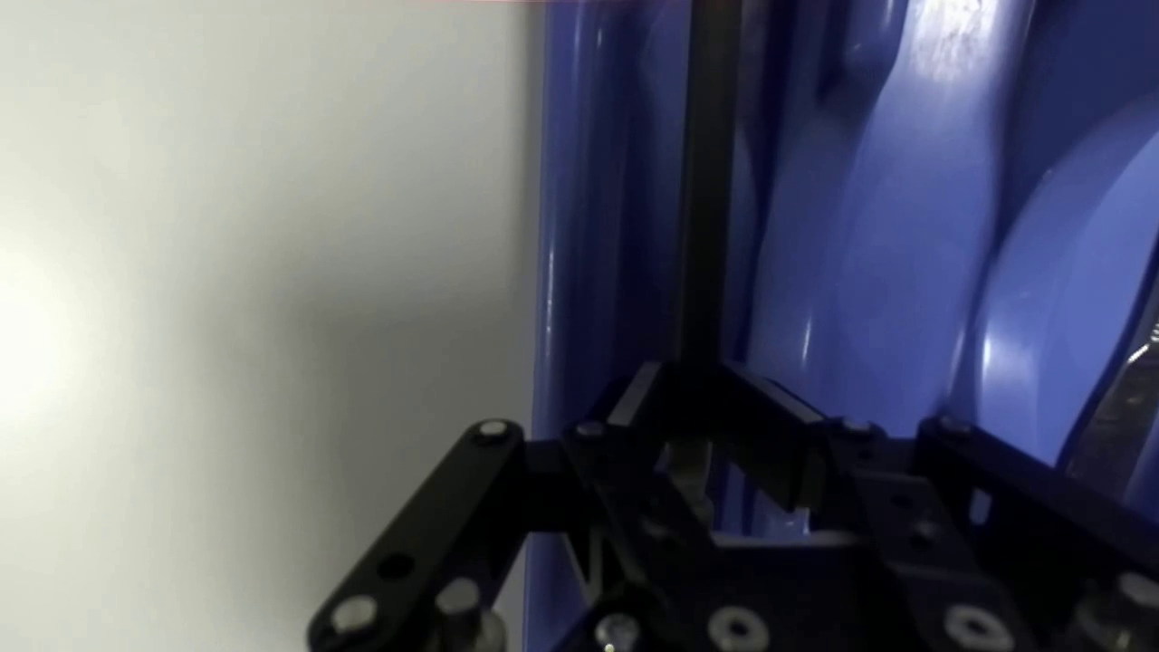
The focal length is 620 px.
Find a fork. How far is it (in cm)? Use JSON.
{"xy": [711, 181], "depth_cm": 14.8}
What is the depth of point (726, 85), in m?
0.142
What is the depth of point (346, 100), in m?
0.196
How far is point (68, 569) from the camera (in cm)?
26.8
